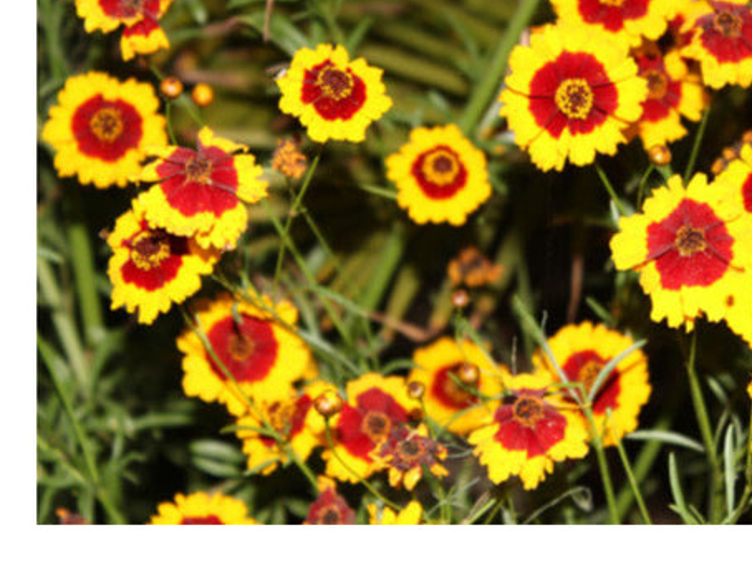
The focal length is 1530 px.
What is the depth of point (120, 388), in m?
0.478
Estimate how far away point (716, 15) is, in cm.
39.6
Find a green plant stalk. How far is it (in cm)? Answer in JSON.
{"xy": [704, 433], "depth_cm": 39.1}
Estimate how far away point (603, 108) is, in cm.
38.5
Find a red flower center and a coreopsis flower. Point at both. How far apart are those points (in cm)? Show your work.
Red flower center: pixel (689, 245), depth ≈ 37.2 cm
Coreopsis flower: pixel (684, 249), depth ≈ 37.2 cm
Difference across the image ≈ 0.1 cm
Depth difference = 37.2 − 37.2 = 0.0 cm
Total distance = √(difference across the image² + depth difference²) = √(0.1² + 0.0²) = 0.1 cm
